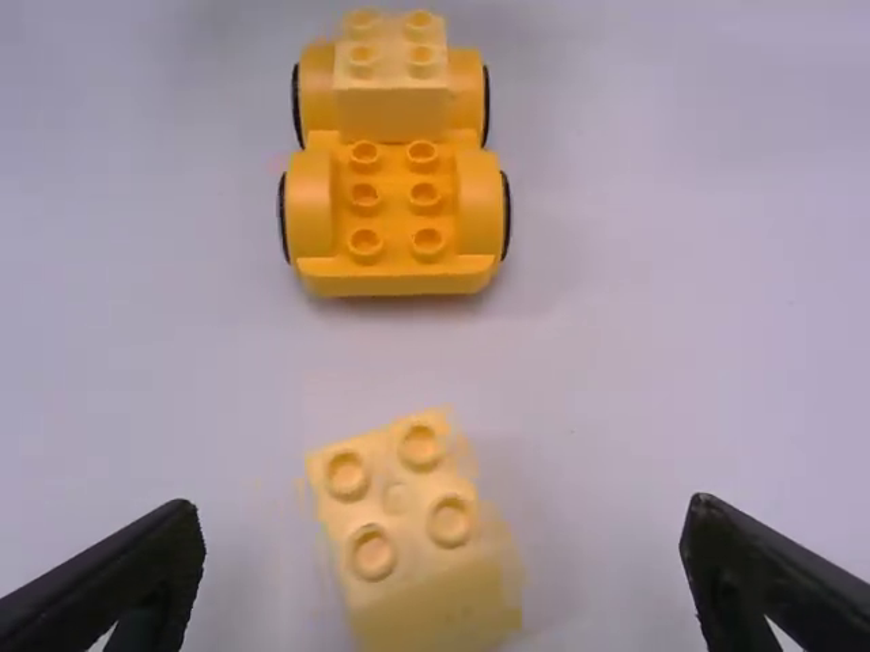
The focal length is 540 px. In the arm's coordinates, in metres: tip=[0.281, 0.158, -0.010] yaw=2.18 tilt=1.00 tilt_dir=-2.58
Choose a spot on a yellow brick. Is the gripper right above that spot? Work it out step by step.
Yellow brick: at (392, 94)
Spot straight below the gripper: (438, 532)
Error right in the image ≈ -0.012 m
Error up in the image ≈ 0.110 m
Image right, in the arm's axes = (cos(yaw), sin(yaw)) = (cos(2.18), sin(2.18)) = (-0.572, 0.820)
Image up, in the arm's axes = (-sin(yaw), cos(yaw)) = (-0.820, -0.572)
Move = error right × image right + error up × image up = -0.012 × (-0.572, 0.820) + 0.110 × (-0.820, -0.572) = (-0.083, -0.073) m
Target = tip + move = (0.281, 0.158) + (-0.083, -0.073) = (0.198, 0.085) m
Length of the move = √((-0.083)² + (-0.073)²) = 0.111 m
Lined up (within 0.02 m)? 0.111 ≥ 0.02, so no
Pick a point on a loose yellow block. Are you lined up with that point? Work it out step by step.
Loose yellow block: at (422, 552)
Spot straight below the gripper: (438, 532)
Error right in the image ≈ -0.003 m
Error up in the image ≈ -0.003 m
Image right, in the arm's axes = (cos(yaw), sin(yaw)) = (cos(2.18), sin(2.18)) = (-0.572, 0.820)
Image up, in the arm's axes = (-sin(yaw), cos(yaw)) = (-0.820, -0.572)
Move = error right × image right + error up × image up = -0.003 × (-0.572, 0.820) + (-0.003) × (-0.820, -0.572) = (0.004, -0.001) m
Target = tip + move = (0.281, 0.158) + (0.004, -0.001) = (0.285, 0.157) m
Length of the move = √(0.004² + (-0.001)²) = 0.004 m
Lined up (within 0.02 m)? 0.004 < 0.02, so yes
